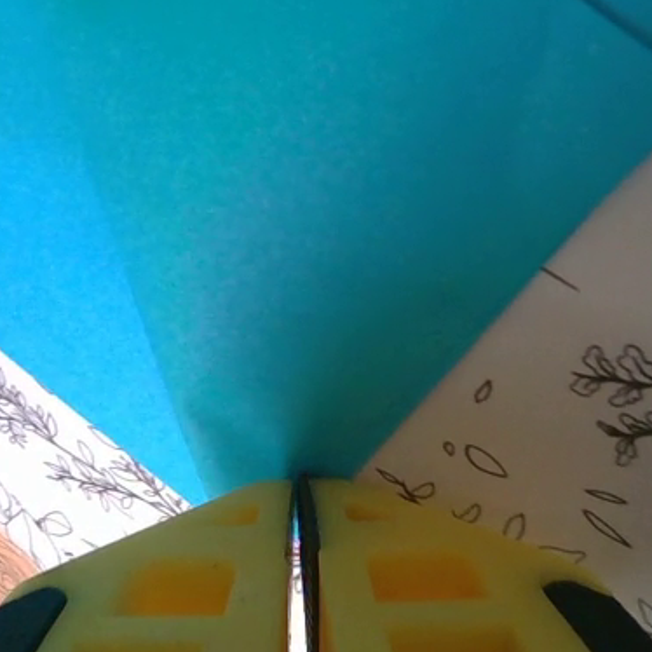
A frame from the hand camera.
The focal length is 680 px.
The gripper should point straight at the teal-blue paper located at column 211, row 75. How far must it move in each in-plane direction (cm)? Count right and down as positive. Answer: [-1.0, -5.8]
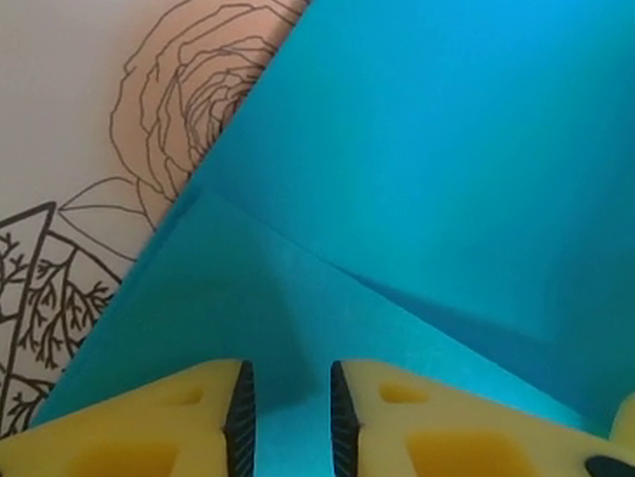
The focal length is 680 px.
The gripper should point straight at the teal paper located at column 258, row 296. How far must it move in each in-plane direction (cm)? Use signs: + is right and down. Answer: [-0.5, -1.0]
